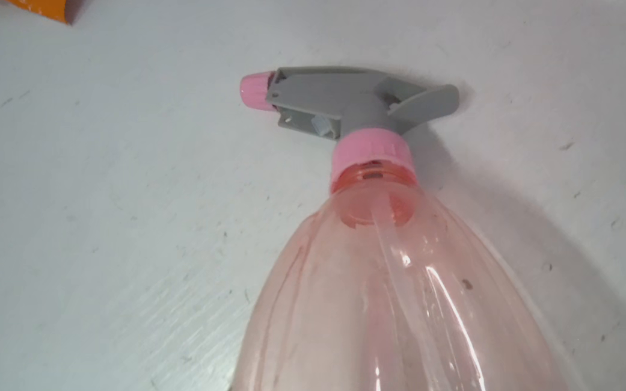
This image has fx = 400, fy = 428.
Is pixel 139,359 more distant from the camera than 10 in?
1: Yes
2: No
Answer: 2
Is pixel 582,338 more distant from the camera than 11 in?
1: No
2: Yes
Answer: 1
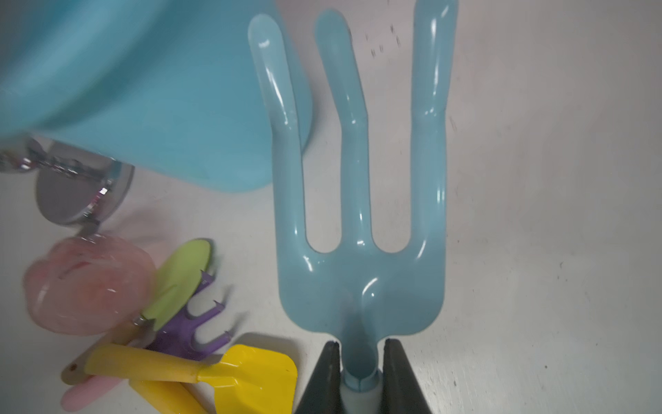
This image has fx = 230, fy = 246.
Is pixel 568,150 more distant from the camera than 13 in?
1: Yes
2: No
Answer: 2
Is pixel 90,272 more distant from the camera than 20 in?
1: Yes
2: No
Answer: 2
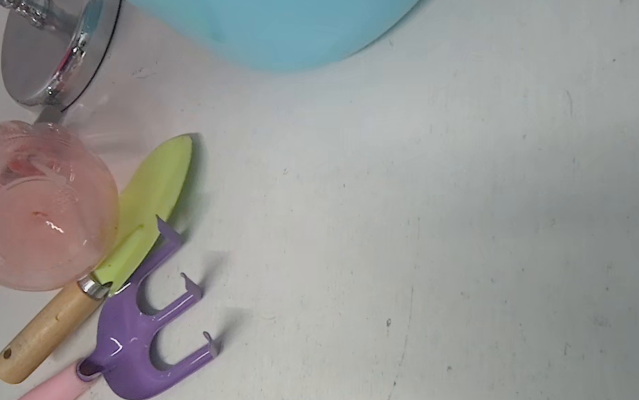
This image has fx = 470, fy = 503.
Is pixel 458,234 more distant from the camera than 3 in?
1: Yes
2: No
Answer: 1
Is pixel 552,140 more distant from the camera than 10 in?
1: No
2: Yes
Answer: 1
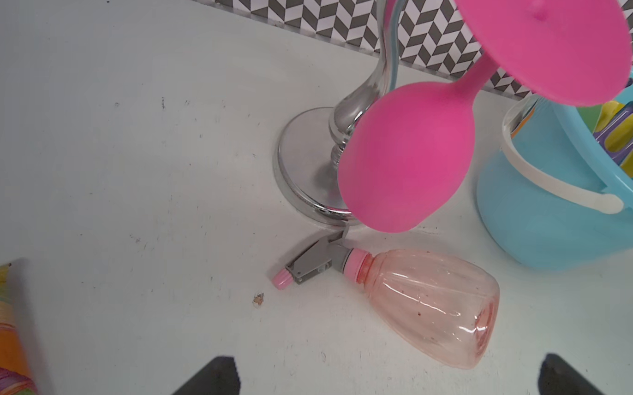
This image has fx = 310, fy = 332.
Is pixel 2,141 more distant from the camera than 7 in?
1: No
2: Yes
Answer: 2
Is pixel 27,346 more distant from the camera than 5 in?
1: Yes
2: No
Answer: 1
